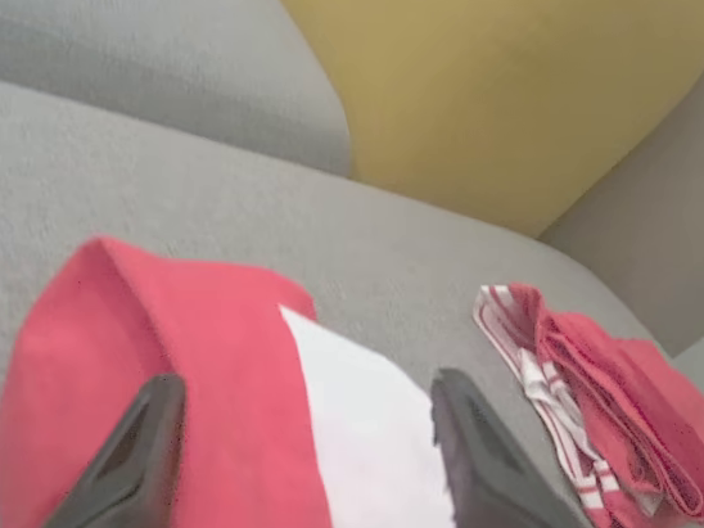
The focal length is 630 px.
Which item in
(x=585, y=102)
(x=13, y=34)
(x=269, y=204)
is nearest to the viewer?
(x=269, y=204)

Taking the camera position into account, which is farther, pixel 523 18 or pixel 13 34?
pixel 523 18

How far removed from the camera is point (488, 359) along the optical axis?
0.373 metres

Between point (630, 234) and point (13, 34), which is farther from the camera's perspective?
point (630, 234)

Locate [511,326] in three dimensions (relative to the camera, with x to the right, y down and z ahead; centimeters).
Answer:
(10.0, 4.0, 39.9)

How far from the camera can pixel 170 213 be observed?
0.966 ft

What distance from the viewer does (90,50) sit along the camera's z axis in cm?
46.8

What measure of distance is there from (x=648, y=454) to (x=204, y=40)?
463mm

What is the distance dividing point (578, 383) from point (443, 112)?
1.281 feet

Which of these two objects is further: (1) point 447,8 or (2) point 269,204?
(1) point 447,8

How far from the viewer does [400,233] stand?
1.446 feet

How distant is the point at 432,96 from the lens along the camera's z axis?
2.233 feet

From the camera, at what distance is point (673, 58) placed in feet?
2.344

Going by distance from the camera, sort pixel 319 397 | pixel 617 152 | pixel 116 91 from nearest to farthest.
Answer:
1. pixel 319 397
2. pixel 116 91
3. pixel 617 152

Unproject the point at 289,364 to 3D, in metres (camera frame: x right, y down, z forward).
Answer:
(-0.014, 0.023, 0.142)

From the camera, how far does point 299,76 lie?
25.86 inches

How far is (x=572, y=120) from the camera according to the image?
0.718 metres

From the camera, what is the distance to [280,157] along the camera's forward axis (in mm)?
606

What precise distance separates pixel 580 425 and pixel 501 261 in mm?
196

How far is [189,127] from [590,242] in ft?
1.834

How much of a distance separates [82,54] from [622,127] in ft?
1.944

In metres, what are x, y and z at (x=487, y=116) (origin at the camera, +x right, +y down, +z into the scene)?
(0.138, -0.150, 0.677)

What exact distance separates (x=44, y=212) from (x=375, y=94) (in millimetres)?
533
